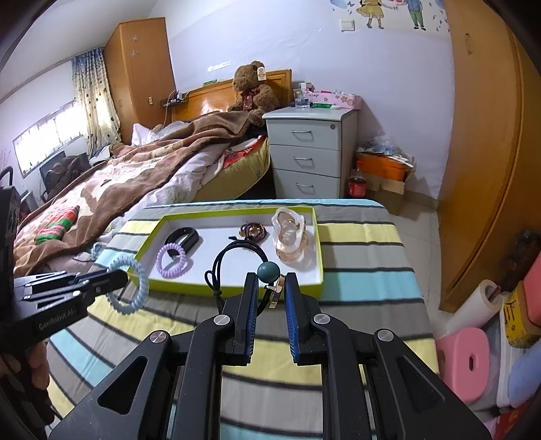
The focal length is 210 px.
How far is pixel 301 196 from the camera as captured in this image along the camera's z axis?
1136 millimetres

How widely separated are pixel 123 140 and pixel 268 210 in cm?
272.7

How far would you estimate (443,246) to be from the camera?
0.770 metres

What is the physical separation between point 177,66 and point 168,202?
199.6cm

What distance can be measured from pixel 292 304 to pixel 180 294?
8.90 inches

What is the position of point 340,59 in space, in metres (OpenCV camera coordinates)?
(0.448, -1.046, 0.920)

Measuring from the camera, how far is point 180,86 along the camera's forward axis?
172.9 centimetres

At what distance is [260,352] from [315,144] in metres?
0.914

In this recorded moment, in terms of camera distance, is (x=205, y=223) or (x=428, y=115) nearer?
(x=205, y=223)

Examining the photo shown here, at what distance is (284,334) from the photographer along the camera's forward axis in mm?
205

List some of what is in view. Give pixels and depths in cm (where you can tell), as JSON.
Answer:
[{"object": "black cord", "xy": [237, 257]}, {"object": "teal bead", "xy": [268, 271], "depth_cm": 11.4}]

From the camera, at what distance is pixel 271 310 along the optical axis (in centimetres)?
23.2

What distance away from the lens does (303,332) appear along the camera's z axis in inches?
2.74

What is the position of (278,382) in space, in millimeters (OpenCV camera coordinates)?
(9, 152, 163)

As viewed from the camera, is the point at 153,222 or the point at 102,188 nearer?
the point at 153,222

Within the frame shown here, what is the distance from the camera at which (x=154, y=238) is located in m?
0.332

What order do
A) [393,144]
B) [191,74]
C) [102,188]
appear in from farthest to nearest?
[191,74], [393,144], [102,188]

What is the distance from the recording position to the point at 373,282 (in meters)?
0.239
